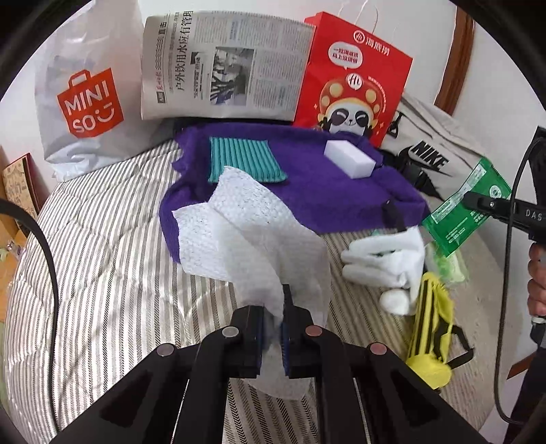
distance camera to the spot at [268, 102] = 30.5cm.
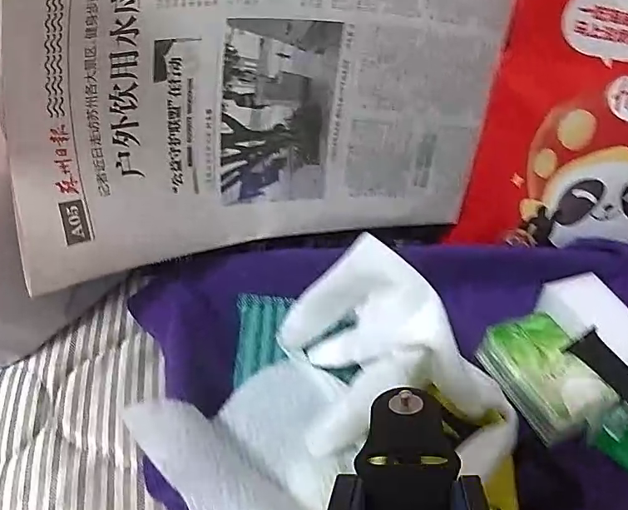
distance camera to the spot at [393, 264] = 19.1cm.
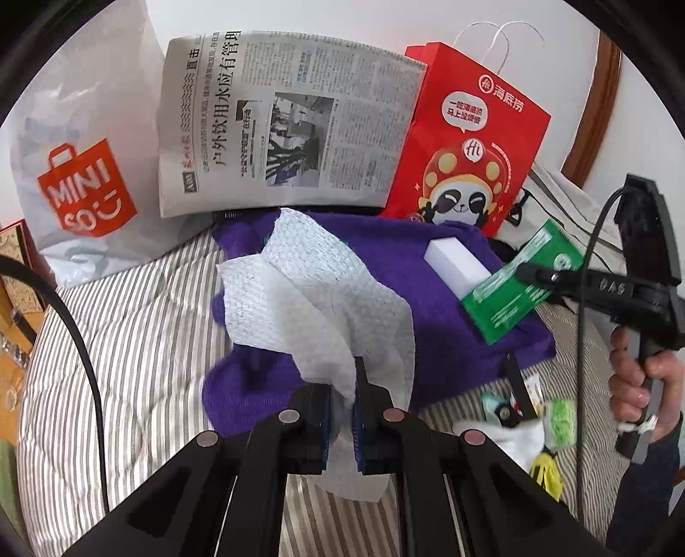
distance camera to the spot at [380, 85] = 20.9cm.
